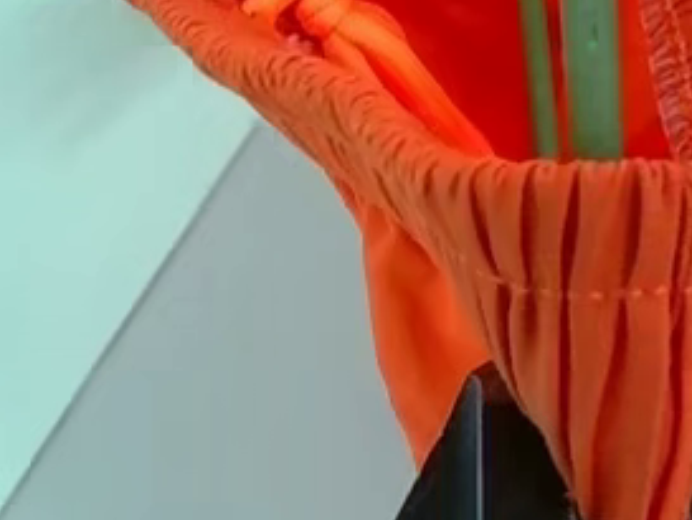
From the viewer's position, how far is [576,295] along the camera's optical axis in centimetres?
6.1

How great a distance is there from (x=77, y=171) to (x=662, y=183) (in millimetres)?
500

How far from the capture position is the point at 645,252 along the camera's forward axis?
0.059m

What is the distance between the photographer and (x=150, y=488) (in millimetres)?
406

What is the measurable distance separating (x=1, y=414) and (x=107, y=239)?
0.092 meters

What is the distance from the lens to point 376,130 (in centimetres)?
7.3

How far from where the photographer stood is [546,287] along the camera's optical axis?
0.062 meters

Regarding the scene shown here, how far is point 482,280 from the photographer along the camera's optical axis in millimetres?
65

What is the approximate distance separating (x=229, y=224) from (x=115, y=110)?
4.77 inches

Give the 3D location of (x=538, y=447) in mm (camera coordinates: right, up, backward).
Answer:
(13, -13, -67)

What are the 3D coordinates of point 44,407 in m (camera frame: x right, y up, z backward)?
(-0.130, -0.065, -0.461)

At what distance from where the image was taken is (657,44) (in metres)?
0.103

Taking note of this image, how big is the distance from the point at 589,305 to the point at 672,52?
5.2 centimetres

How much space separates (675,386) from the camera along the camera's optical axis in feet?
0.200

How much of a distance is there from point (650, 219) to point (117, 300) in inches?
16.90

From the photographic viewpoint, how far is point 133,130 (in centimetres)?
52.5

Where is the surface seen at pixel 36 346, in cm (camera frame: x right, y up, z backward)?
(-13.9, -4.0, -48.4)
